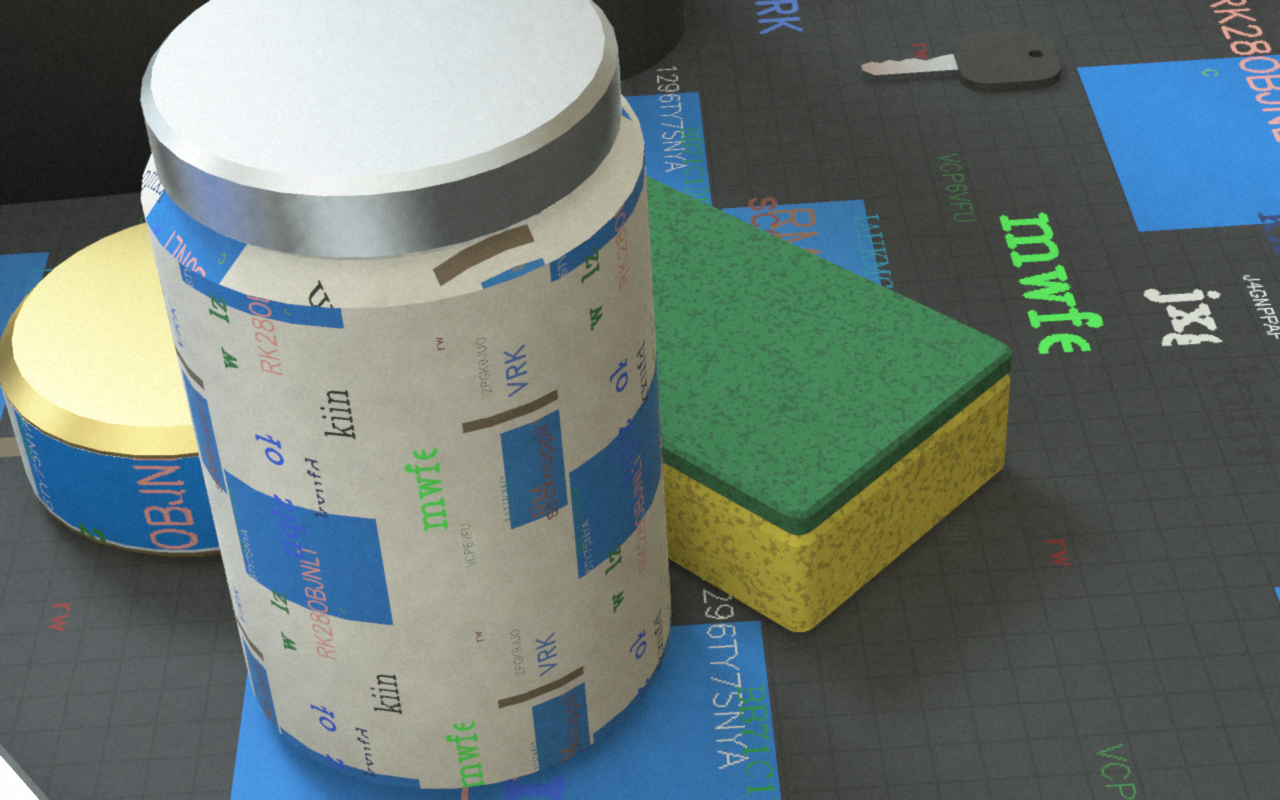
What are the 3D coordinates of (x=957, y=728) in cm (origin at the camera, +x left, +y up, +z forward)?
(-5.9, -6.1, 41.6)

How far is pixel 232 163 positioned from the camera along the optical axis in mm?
333

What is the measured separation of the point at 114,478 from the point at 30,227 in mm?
139

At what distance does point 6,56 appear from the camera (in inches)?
21.54

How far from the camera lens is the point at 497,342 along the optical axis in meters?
0.34

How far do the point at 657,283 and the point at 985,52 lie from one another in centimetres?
16.9

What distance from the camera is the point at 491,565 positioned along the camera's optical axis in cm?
37.2

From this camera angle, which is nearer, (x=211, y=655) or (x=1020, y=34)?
(x=211, y=655)

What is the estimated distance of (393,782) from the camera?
404mm

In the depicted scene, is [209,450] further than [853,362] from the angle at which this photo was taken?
No

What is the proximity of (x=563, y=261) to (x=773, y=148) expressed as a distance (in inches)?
9.42

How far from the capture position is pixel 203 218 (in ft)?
1.12

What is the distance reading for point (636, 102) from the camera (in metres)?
0.60

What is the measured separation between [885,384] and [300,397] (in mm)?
140

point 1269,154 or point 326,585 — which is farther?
point 1269,154

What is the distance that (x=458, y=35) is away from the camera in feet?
1.18

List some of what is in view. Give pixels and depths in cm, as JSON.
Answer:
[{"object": "sponge", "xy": [806, 413], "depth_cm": 44.0}]

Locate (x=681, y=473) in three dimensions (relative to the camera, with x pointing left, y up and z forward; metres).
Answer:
(-0.008, -0.014, 0.438)
